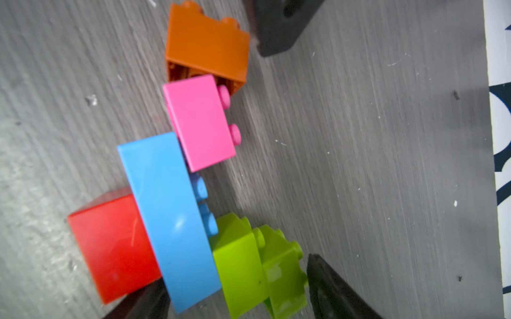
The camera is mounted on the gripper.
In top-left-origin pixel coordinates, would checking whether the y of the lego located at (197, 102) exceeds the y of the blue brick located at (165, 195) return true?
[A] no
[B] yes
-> [A] no
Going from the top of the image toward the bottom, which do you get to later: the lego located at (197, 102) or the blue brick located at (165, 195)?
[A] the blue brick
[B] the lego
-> [A] the blue brick
